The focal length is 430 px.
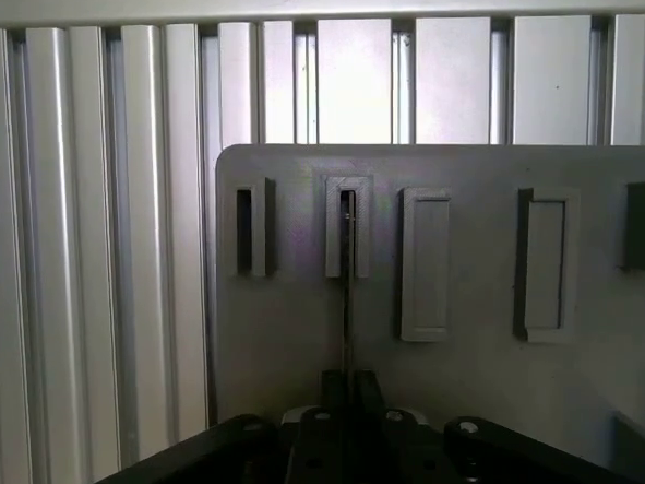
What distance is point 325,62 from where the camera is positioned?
0.176 m

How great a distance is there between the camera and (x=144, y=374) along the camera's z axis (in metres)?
0.182

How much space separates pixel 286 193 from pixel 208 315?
6.1 centimetres

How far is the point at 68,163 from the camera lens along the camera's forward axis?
18.0 centimetres

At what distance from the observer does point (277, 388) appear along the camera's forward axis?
0.174 metres

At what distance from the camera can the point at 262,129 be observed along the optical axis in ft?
0.586

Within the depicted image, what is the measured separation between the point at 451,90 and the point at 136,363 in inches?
6.85

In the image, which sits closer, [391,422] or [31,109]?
[391,422]

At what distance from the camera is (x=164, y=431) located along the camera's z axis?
182 mm

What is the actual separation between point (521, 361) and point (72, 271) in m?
0.190

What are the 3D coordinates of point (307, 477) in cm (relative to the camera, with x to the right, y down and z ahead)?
(-0.3, 4.4, 7.9)

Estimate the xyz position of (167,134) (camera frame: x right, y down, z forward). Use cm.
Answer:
(-6.5, -4.5, 17.9)

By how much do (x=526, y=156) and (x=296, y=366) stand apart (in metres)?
0.123

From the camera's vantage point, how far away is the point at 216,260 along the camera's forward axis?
175 millimetres

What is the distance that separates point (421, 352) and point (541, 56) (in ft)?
0.422

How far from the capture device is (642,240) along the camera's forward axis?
0.522 ft

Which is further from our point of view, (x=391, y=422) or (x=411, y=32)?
(x=411, y=32)

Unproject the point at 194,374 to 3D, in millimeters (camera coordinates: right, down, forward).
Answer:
(-55, 57, 181)

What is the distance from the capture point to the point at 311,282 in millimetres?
171

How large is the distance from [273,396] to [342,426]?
7.8cm
